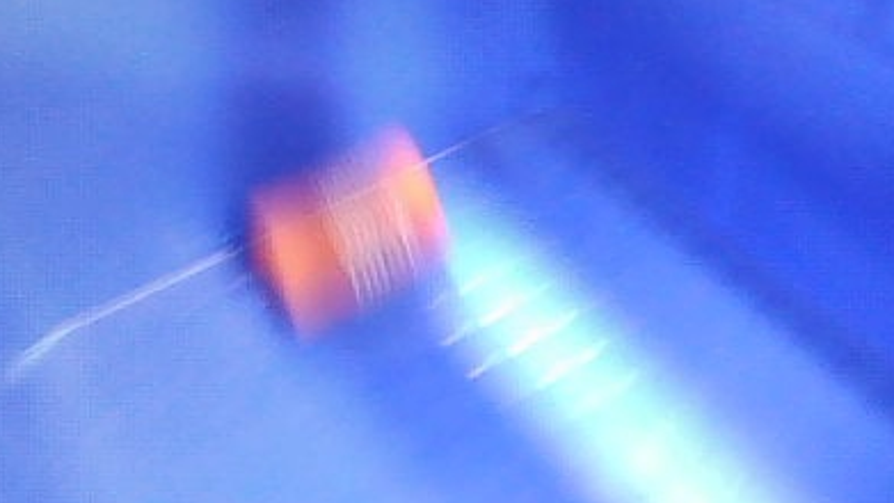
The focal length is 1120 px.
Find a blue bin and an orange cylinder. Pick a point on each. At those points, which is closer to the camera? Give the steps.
Blue bin: at (885, 216), depth: about 39.5 cm
Orange cylinder: at (346, 227), depth: about 48.4 cm
Compare the depths: 39.5 < 48.4
Closer: blue bin
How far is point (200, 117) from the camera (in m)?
0.47
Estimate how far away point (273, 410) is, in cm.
45.2
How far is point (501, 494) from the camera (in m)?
0.41
